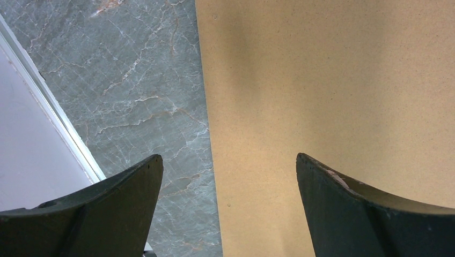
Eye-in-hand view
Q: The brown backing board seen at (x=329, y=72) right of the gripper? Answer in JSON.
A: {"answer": true}
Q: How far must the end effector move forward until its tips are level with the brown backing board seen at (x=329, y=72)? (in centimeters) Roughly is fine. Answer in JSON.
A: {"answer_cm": 7}
